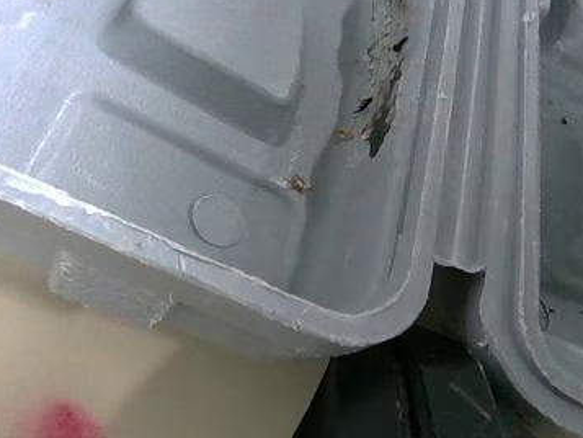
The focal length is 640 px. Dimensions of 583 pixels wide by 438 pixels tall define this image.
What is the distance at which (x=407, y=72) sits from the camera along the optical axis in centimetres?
9.9

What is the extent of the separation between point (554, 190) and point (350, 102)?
4.2 centimetres

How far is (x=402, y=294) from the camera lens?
7.3 cm

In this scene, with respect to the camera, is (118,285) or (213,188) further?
(213,188)

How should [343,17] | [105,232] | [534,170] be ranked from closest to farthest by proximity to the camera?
1. [105,232]
2. [534,170]
3. [343,17]

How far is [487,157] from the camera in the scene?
0.090 m

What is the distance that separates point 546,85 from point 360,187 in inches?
2.57

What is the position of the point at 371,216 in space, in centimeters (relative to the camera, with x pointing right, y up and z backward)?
(1.1, 0.0, -8.7)

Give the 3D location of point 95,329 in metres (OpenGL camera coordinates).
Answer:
(-0.031, -0.017, -0.102)

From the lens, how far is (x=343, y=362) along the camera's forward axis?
77 mm

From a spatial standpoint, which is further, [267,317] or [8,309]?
[8,309]

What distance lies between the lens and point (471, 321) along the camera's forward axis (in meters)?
0.077

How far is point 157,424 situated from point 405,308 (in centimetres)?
4.7

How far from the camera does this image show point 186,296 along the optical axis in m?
0.068

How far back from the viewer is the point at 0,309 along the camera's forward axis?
0.100 metres

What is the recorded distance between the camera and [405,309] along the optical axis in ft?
0.238

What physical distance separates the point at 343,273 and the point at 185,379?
0.034 m

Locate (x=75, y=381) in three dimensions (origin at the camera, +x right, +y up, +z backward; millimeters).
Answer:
(-33, -25, -98)

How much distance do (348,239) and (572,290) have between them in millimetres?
48

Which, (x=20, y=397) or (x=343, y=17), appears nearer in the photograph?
(x=20, y=397)

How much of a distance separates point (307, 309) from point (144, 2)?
0.058m

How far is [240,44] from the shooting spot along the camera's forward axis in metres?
0.108

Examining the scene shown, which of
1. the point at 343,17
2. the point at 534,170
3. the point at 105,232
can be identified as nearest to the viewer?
the point at 105,232
